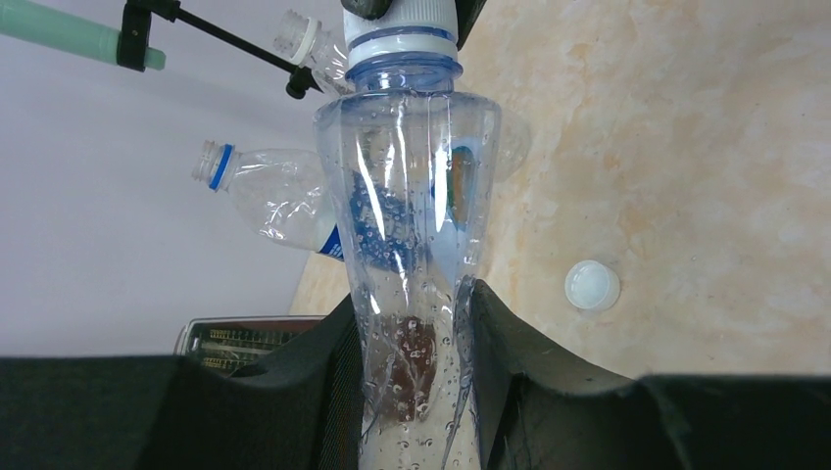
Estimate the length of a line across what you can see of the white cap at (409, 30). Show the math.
True span ≈ 2.9 cm
Edge pixels: (345, 35), (457, 27)
Span in pixels = √((457 − 345)² + (35 − 27)²) = 112 px
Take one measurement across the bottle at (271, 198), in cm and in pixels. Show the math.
True span ≈ 5.7 cm
Edge pixels: (262, 235), (284, 150)
Span in pixels = √((284 − 262)² + (235 − 150)²) = 88 px
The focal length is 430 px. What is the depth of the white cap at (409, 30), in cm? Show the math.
Depth = focal length × true span ÷ span in pixels = 430 × 2.9 ÷ 112 = 11.1 cm
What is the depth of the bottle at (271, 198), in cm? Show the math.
Depth = focal length × true span ÷ span in pixels = 430 × 5.7 ÷ 88 = 27.9 cm
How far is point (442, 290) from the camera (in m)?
0.110
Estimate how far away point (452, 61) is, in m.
0.111
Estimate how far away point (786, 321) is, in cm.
19.1
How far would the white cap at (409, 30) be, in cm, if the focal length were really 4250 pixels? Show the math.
Depth = focal length × true span ÷ span in pixels = 4250 × 2.9 ÷ 112 = 110.0 cm
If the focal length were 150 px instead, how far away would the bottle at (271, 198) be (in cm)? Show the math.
Depth = focal length × true span ÷ span in pixels = 150 × 5.7 ÷ 88 = 9.7 cm
